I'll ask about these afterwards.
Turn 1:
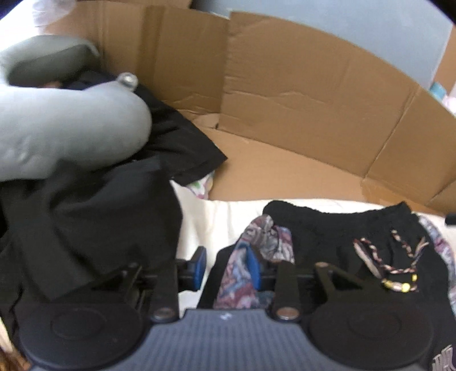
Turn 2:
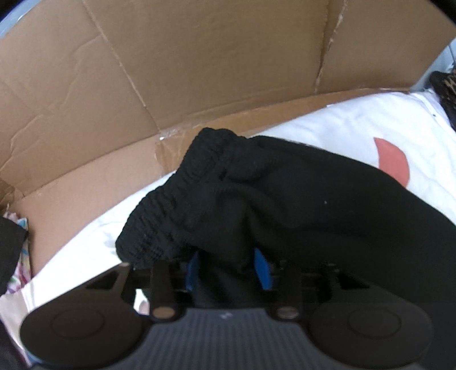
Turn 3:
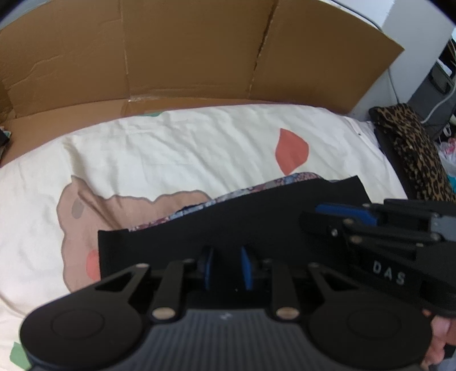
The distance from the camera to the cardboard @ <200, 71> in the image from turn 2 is 177 mm.
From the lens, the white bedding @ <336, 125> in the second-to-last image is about 205 mm away.
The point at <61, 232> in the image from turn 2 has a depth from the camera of 226 mm.
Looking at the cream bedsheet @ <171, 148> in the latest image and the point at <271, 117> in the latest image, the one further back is the point at <271, 117> in the latest image.
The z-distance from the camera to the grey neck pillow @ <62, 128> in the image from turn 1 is 130 mm.
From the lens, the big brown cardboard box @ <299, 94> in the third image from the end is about 263 mm away.
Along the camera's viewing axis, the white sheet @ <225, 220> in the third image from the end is 238 mm out.
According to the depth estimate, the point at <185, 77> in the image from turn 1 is 300 mm from the camera.
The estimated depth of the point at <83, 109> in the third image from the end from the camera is 143 mm.
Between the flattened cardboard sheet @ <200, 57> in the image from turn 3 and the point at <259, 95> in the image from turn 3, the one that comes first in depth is the flattened cardboard sheet @ <200, 57> in the image from turn 3.
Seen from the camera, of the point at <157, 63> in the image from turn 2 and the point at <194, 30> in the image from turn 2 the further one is the point at <157, 63> in the image from turn 2.
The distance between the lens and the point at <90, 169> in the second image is 251 mm.
